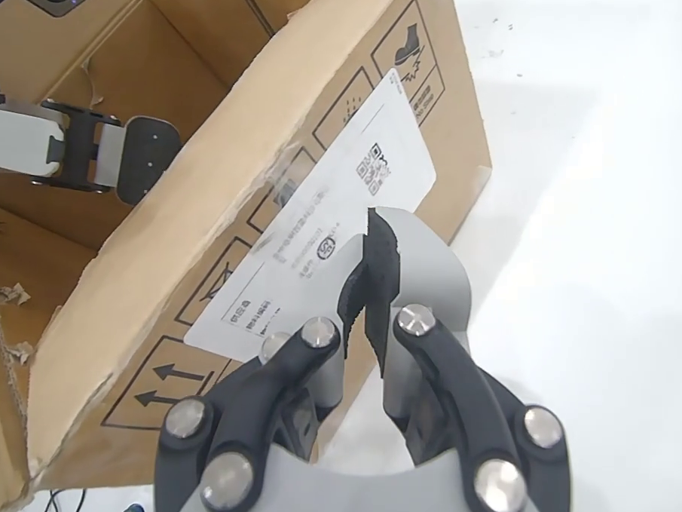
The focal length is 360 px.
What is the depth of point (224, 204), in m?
0.119
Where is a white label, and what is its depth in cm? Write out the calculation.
Position in the image: (332, 215)
Opposite edges: (231, 358), (415, 122)
Size in pixels = sqrt((415 - 231)^2 + (358 - 122)^2) = 299 px
Physical size: about 12.9 cm
Depth = focal length * physical size / size in pixels = 360 * 12.9 / 299 = 15.5 cm
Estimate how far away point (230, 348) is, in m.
0.137
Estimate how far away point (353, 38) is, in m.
0.130
